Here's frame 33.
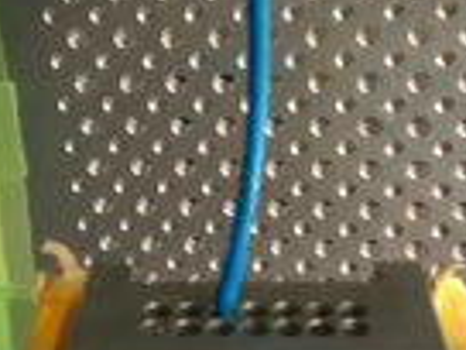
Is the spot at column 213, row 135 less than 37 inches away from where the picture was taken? yes
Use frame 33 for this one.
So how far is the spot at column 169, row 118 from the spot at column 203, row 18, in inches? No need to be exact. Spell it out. two inches
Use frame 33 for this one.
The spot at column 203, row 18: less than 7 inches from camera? no
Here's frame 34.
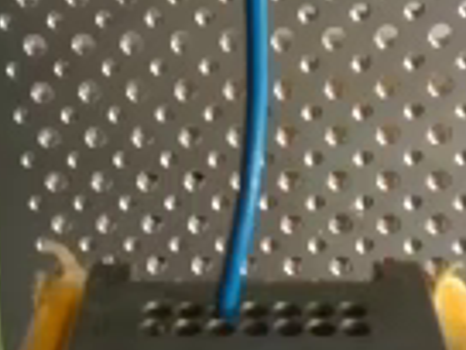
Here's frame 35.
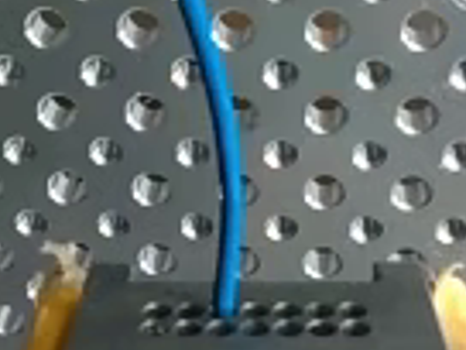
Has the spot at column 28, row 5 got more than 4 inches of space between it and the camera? yes
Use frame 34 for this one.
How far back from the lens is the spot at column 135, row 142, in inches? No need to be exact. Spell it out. seventeen inches
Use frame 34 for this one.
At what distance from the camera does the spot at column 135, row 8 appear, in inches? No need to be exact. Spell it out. sixteen inches
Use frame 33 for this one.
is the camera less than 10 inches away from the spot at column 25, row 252 no
